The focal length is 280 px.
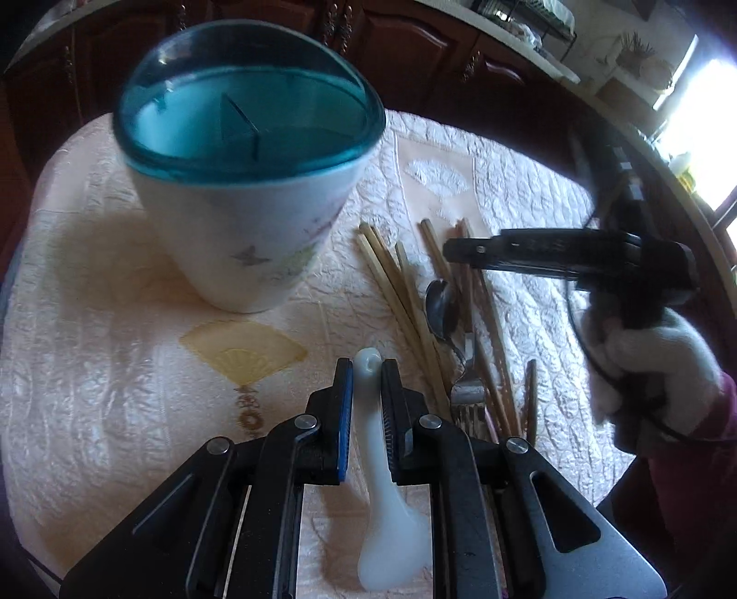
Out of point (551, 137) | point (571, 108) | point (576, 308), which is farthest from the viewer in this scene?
point (551, 137)

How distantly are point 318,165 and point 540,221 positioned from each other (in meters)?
0.362

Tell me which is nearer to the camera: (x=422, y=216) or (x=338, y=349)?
(x=338, y=349)

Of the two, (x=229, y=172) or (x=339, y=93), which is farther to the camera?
(x=339, y=93)

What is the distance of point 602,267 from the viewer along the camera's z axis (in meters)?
0.105

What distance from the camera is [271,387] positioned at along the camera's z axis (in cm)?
14.7

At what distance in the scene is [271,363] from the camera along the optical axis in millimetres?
154

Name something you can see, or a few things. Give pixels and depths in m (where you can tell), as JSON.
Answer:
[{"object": "blue-rimmed floral cup", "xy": [240, 221], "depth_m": 0.086}, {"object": "white plastic spoon", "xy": [389, 521]}, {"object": "quilted cream tablecloth", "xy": [92, 369]}, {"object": "metal spoon", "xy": [440, 307], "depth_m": 0.189}, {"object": "metal fork", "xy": [468, 392], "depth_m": 0.162}]

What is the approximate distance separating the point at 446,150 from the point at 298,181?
256 mm

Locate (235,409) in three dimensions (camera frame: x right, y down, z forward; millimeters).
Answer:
(-69, 58, 134)

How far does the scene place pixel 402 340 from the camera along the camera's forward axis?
0.616ft

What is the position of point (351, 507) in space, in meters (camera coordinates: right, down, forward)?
(-0.007, 0.111, 0.125)

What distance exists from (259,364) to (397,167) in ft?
0.713

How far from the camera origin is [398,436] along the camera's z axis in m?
0.076

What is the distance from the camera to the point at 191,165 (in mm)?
65

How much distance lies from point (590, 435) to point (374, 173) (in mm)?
333

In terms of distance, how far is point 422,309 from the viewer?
194 millimetres

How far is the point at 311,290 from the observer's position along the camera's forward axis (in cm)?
18.8
